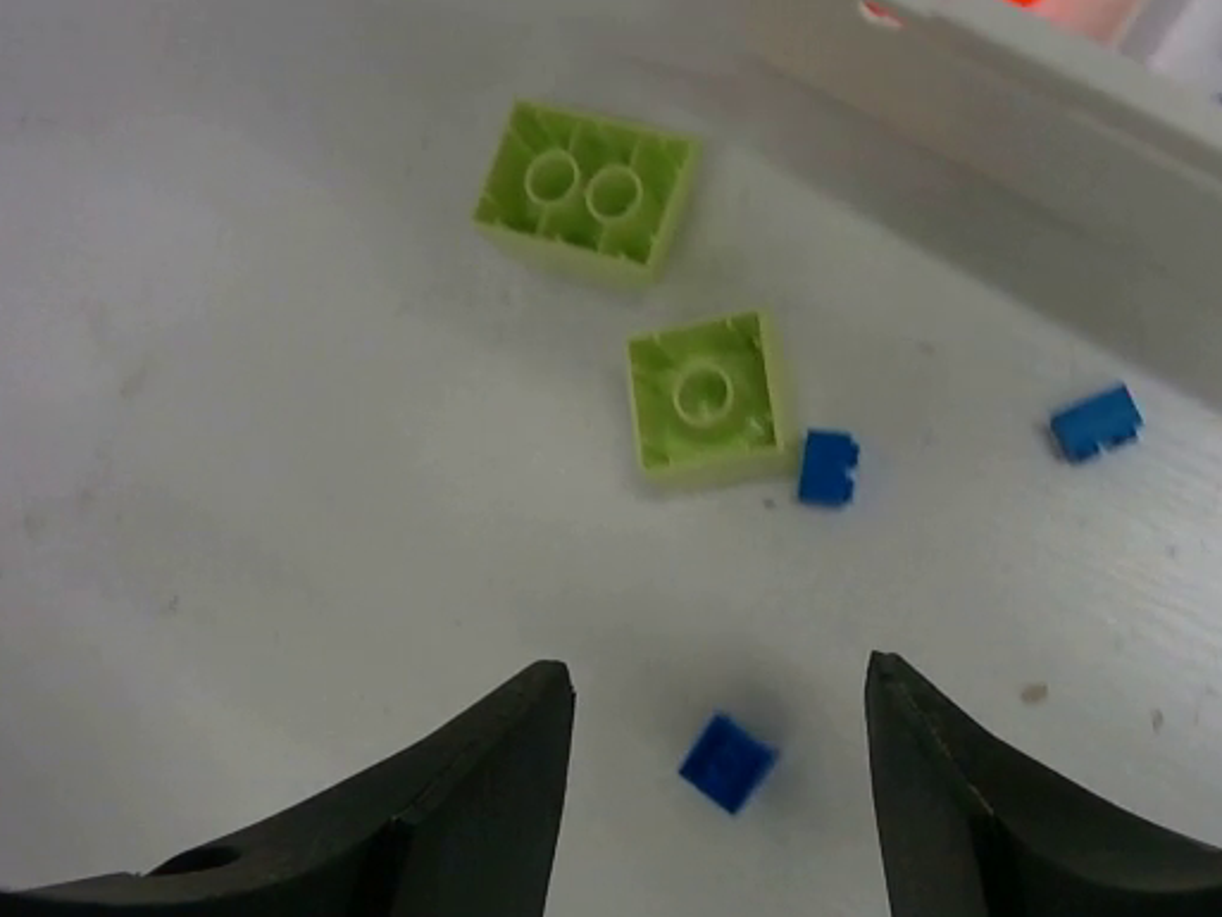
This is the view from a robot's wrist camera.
Question: Suppose the small blue brick @ (727, 763) gets the label 'larger item' and the lime-green brick @ (584, 194) gets 'smaller item'. Is that labeling mistaken?
[1] no
[2] yes
Answer: 2

Question: Would a sleeve tailored to the small blue brick @ (727, 763) be too loose on the lime-green brick @ (584, 194)?
[1] no
[2] yes
Answer: 1

